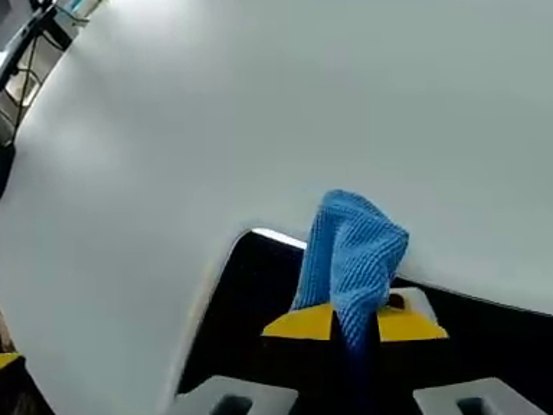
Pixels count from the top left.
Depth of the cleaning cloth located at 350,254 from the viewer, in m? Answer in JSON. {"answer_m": 0.111}
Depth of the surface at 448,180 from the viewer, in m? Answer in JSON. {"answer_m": 0.139}
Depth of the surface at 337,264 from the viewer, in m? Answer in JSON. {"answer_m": 0.112}
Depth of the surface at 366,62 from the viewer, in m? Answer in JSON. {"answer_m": 0.182}
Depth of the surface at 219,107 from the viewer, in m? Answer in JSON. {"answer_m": 0.210}
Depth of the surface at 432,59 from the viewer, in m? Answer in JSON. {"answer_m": 0.166}
